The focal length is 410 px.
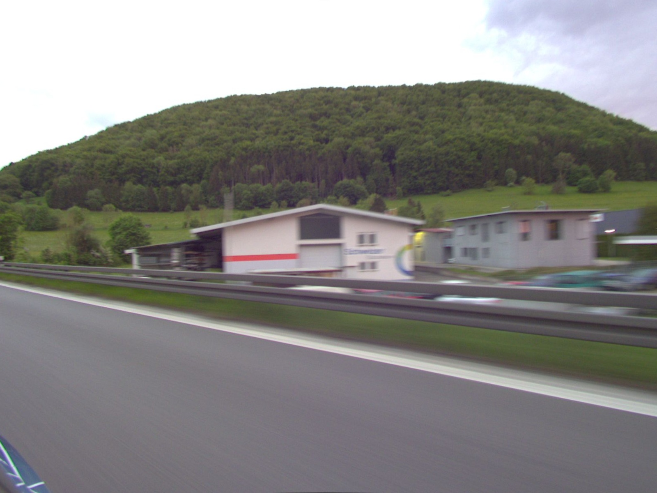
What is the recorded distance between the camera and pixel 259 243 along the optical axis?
143 ft

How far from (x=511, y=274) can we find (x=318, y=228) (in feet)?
69.5

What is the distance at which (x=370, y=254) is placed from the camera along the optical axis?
45.4m

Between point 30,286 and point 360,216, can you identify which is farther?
point 360,216

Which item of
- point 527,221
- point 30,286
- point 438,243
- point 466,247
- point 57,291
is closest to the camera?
point 57,291

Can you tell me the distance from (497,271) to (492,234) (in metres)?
6.11

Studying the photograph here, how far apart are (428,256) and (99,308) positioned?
70438mm

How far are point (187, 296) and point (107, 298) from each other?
4.04 metres

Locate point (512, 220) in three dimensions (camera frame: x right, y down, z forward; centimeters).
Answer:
(2274, -317, 5077)

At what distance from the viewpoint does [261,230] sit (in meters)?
43.5

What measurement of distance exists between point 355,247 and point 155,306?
35075 millimetres

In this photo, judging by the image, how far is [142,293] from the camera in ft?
39.8

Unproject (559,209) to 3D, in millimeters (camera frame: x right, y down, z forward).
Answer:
(28354, -4359, 50239)

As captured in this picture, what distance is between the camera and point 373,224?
45550 mm

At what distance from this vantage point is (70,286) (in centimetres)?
1587

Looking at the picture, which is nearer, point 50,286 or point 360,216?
point 50,286

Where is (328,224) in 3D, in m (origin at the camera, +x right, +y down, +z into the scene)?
(-0.02, -2.37, 44.88)

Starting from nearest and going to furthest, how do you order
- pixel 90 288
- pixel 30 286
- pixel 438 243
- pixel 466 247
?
pixel 90 288 → pixel 30 286 → pixel 466 247 → pixel 438 243

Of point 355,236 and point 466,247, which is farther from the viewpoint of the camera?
point 466,247

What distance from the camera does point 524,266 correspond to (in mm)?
50669

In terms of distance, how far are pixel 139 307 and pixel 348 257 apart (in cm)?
3479

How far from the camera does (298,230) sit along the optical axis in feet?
145

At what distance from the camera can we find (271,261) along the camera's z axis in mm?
43721
